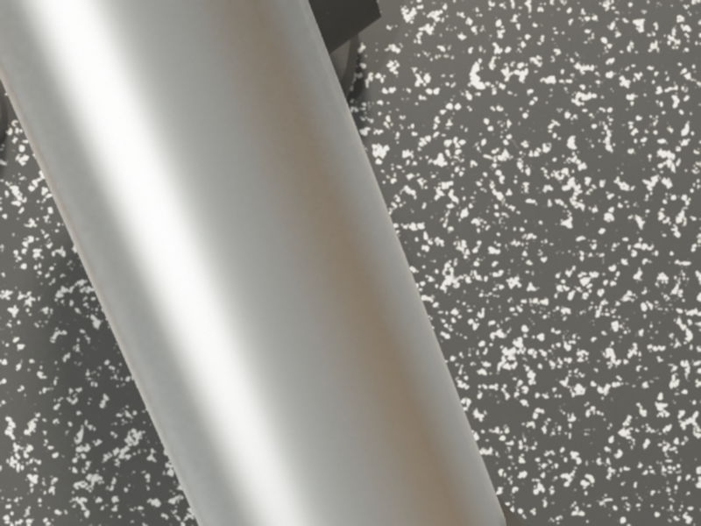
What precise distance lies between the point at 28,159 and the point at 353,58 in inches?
6.61

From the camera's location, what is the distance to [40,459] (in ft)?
2.924

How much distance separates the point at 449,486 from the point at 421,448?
0.054 ft

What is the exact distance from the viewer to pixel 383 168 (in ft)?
2.952

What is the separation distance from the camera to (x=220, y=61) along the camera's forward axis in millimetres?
461

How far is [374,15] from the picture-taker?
769mm

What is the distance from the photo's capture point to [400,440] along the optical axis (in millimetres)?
501

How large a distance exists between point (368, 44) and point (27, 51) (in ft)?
1.478

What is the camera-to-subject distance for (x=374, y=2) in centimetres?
75.8

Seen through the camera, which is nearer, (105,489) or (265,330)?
(265,330)

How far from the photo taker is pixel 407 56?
903 mm

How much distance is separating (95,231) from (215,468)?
73 mm

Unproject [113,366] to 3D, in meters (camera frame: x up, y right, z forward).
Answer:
(-0.050, -0.115, 0.894)

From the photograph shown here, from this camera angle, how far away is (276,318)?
0.480m

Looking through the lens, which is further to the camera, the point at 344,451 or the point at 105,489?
the point at 105,489

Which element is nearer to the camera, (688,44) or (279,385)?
(279,385)

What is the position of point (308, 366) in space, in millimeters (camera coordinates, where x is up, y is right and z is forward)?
(-27, -11, 485)

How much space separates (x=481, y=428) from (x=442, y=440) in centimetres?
38.3

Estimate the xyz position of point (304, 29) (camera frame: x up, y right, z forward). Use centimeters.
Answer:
(6.1, -1.2, 48.3)

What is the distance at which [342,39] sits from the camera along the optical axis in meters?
0.769

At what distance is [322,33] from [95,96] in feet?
0.981
